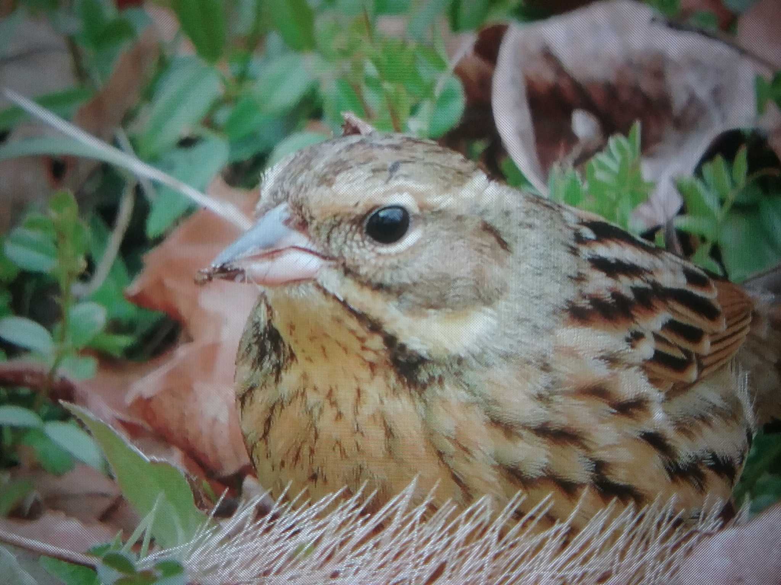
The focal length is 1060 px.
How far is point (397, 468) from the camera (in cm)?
10.3
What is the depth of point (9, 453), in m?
0.110
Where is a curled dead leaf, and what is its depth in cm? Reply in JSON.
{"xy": [203, 347], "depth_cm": 10.9}
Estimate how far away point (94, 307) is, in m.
0.109
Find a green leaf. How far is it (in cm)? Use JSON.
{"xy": [148, 485], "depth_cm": 10.7}
